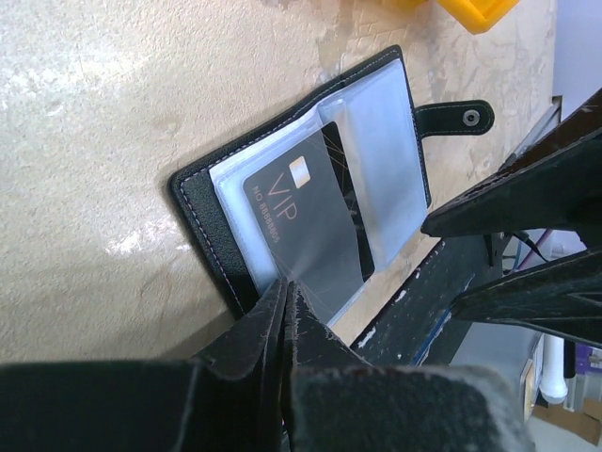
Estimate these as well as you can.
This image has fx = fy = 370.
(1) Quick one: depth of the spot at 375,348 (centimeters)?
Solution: 22.6 centimeters.
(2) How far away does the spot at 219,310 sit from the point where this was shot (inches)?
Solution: 5.4 inches.
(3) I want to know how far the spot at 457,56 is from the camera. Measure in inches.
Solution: 10.8 inches.
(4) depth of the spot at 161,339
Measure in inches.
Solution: 4.7 inches.
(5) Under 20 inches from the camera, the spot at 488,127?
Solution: Yes.
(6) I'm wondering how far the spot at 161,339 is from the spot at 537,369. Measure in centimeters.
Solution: 74.6 centimeters.
